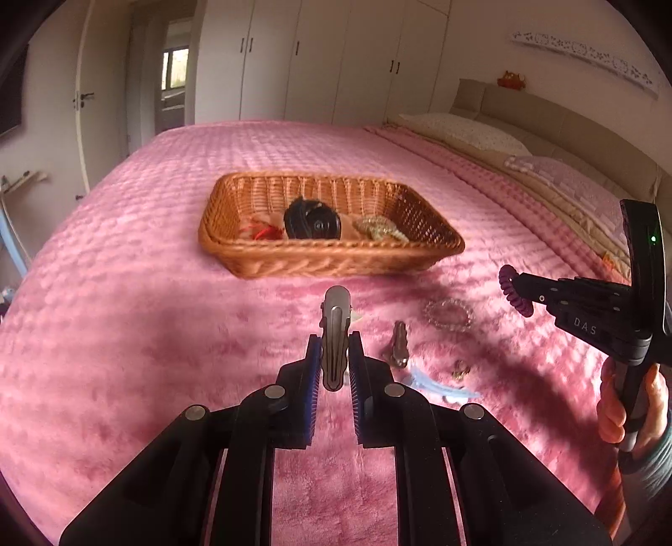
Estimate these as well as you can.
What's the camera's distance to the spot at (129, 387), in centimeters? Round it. 14
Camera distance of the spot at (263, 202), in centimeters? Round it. 35
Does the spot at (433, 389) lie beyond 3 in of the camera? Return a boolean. True
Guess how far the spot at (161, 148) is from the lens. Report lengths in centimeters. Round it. 64
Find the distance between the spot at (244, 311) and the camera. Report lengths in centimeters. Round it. 22
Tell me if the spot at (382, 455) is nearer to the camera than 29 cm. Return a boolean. True
